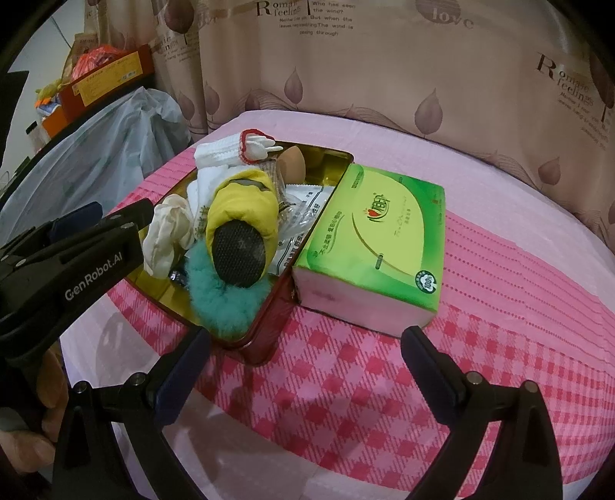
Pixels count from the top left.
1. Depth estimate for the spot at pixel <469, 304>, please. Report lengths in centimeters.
Approximately 18.3cm
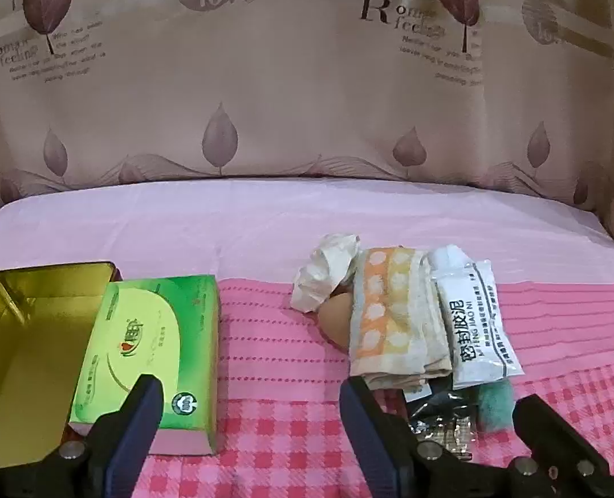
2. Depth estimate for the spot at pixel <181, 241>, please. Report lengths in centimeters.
Approximately 40.1cm
